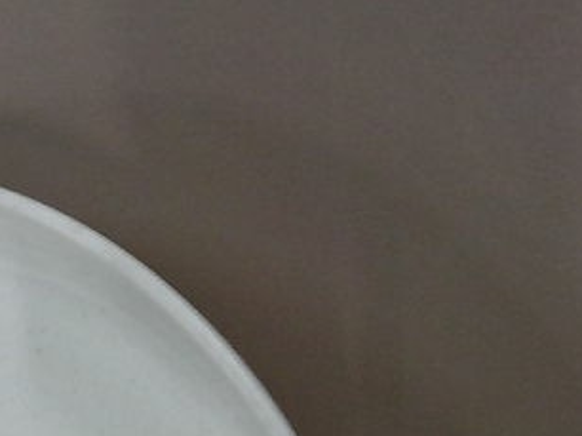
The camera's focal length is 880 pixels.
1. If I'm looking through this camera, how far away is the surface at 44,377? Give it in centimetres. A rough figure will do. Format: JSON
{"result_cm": 18}
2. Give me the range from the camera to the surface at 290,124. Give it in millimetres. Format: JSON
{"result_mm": 163}
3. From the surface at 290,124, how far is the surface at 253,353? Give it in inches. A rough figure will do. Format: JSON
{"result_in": 2}
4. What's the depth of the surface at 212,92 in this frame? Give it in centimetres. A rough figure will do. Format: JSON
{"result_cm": 17}
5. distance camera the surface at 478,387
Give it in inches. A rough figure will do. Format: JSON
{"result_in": 6}
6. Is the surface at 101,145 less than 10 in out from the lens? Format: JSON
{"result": true}
